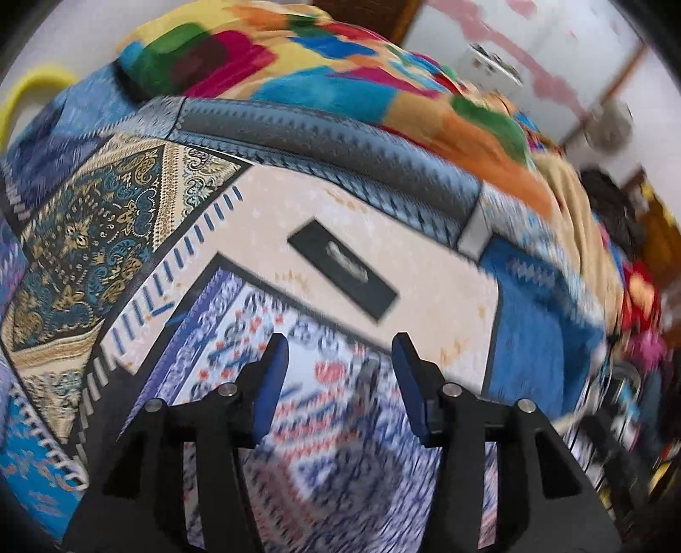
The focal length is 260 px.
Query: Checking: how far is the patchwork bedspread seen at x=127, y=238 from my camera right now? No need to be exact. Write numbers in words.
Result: thirteen centimetres
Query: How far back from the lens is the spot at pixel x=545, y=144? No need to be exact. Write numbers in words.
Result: seventy centimetres
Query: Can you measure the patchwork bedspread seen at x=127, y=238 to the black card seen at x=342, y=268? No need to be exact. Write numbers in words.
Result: fourteen centimetres
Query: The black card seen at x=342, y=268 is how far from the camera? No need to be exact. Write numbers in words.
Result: sixteen centimetres
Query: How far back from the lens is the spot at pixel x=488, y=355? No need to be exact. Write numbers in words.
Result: fifteen centimetres
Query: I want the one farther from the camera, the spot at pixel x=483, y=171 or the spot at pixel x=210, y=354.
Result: the spot at pixel x=483, y=171
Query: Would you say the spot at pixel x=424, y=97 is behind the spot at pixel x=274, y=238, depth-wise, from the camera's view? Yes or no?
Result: yes
